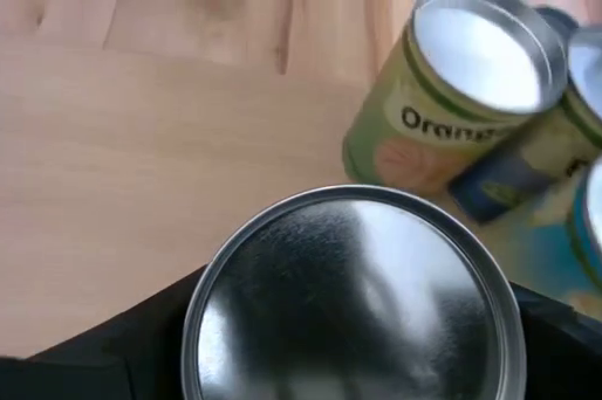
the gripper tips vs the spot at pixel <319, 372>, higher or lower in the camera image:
higher
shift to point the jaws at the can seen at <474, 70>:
right 2 inches, up 2 inches
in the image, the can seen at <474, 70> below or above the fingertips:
above
